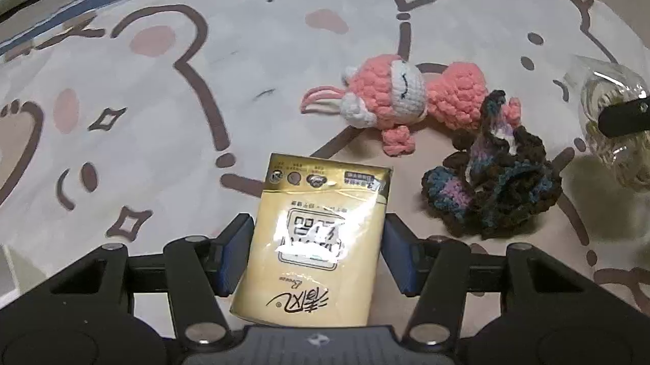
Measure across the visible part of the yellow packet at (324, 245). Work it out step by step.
Actual size ≈ 4.8 cm
Edges: (254, 234), (378, 254)
Apparent size = √((378 - 254)² + (254 - 234)²) = 126 px
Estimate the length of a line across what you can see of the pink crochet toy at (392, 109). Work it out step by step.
Actual size ≈ 7.1 cm
Edges: (387, 154), (399, 56)
Apparent size = √((399 - 387)² + (154 - 56)²) = 99 px
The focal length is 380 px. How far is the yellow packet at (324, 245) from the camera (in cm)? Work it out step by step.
Depth = focal length · actual size / apparent size = 380 · 4.8 / 126 = 14.5 cm
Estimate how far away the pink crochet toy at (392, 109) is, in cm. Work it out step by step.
Depth = focal length · actual size / apparent size = 380 · 7.1 / 99 = 27.3 cm
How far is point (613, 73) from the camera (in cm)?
17.8
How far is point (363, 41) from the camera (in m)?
0.341
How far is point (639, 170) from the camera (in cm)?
16.9
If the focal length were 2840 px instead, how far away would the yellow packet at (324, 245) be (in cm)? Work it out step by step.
Depth = focal length · actual size / apparent size = 2840 · 4.8 / 126 = 108.2 cm
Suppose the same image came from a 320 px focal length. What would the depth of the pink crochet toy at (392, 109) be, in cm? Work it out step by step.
Depth = focal length · actual size / apparent size = 320 · 7.1 / 99 = 22.9 cm
